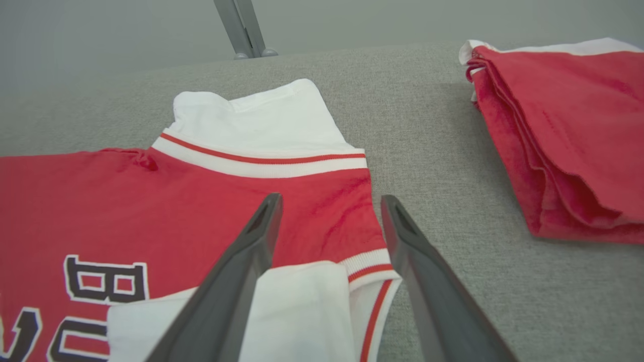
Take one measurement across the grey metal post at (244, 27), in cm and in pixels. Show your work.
Actual size: about 7.7 cm
Endpoints: (227, 34), (258, 22)
Size in pixels = sqrt((258 - 227)^2 + (34 - 22)^2) = 33 px
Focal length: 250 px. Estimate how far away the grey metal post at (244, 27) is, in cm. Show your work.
Distance from the camera = focal length * actual size / size in pixels = 250 * 7.7 / 33 = 58.3 cm
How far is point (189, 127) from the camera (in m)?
0.19
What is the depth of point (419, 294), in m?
0.07
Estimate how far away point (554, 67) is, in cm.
16.5
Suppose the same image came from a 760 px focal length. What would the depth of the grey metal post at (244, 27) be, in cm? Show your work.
Distance from the camera = focal length * actual size / size in pixels = 760 * 7.7 / 33 = 177.3 cm
